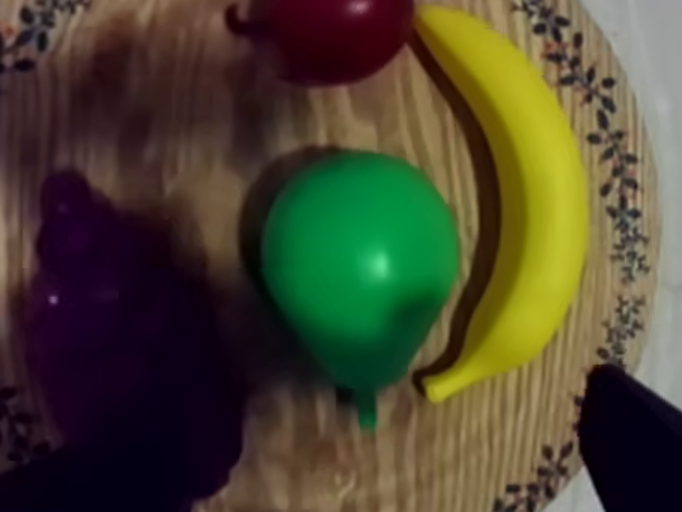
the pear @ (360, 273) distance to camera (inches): 6.7
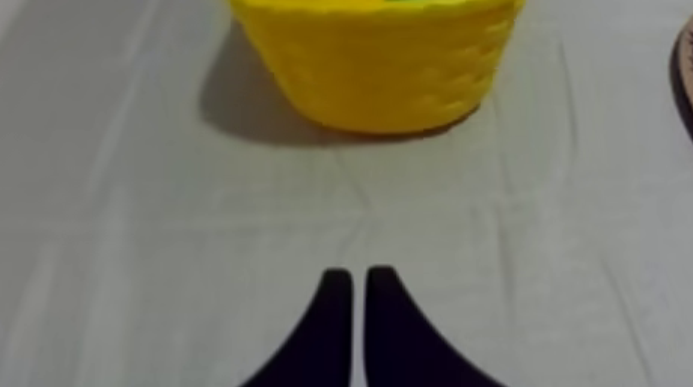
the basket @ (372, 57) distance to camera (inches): 12.8
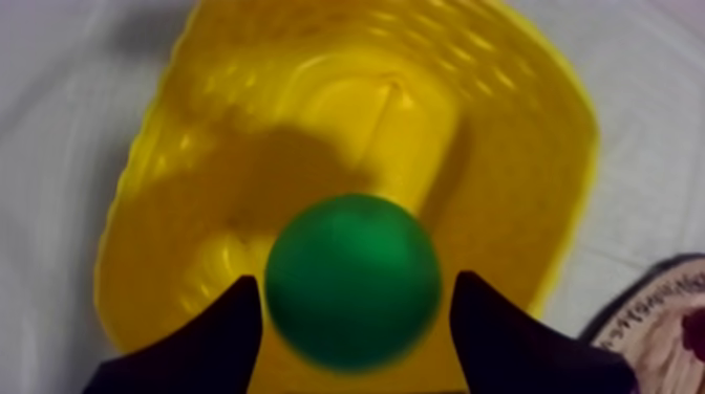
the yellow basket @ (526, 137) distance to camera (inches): 8.0
